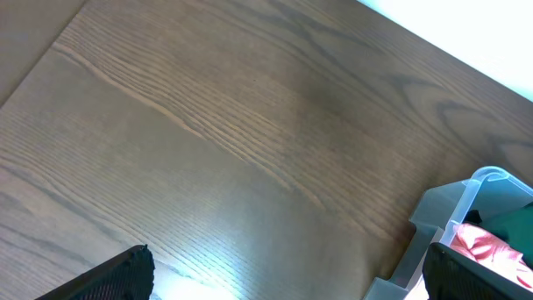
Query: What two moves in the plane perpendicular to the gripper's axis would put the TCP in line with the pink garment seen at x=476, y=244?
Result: right: 23.4cm / down: 16.8cm
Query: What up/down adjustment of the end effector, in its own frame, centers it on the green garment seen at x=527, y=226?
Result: down: 14.3cm
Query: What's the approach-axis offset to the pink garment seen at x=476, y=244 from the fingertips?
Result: 18.7cm
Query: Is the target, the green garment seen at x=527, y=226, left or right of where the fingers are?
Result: right
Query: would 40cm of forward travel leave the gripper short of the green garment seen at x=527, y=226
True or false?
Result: false
